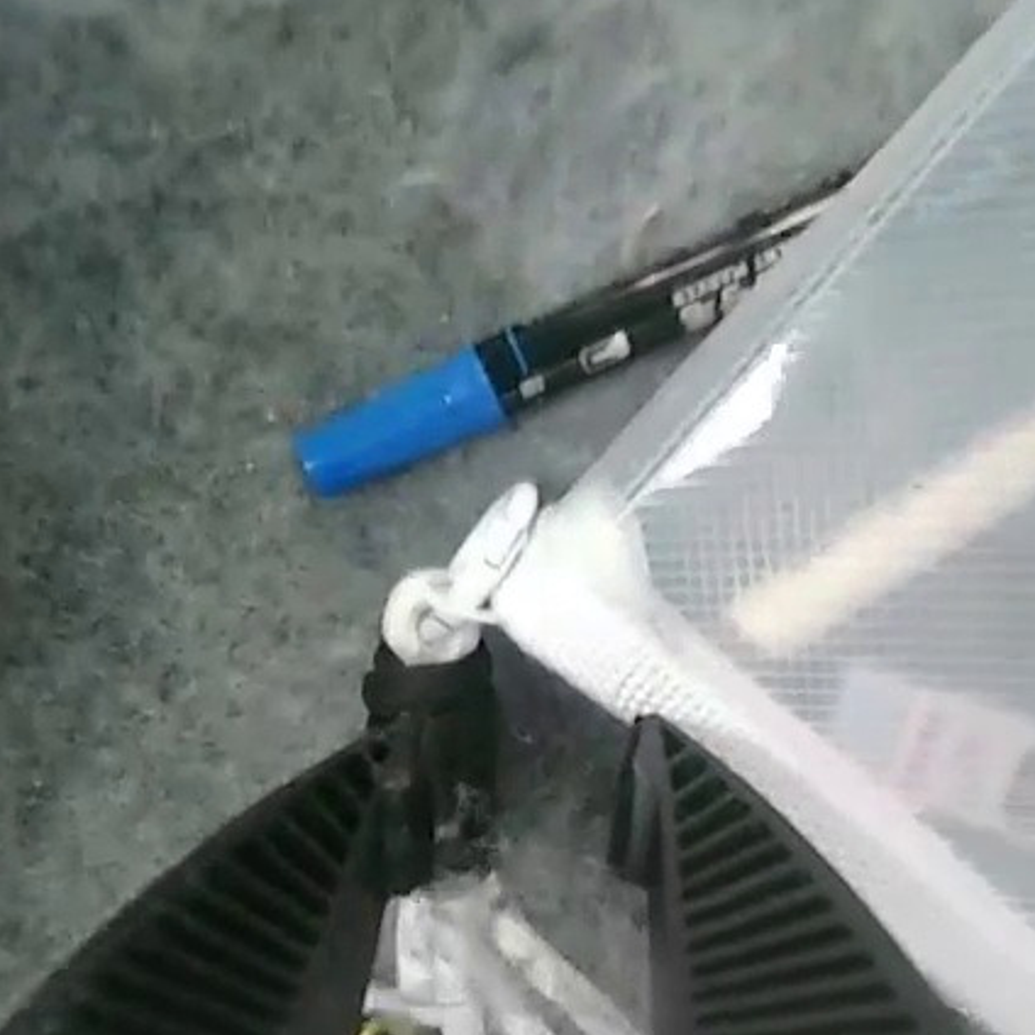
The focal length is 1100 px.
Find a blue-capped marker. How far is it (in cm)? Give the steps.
Position in the image: (523, 364)
Endpoints: (302, 472), (787, 241)
Span in pixels = √((787 - 302)² + (472 - 241)²) = 537 px
Physical span ≈ 6.5 cm
Distance from the camera = focal length · physical span / span in pixels = 1100 · 6.5 / 537 = 13.3 cm
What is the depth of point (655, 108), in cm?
13.1
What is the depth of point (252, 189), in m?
0.133
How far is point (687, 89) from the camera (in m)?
0.131
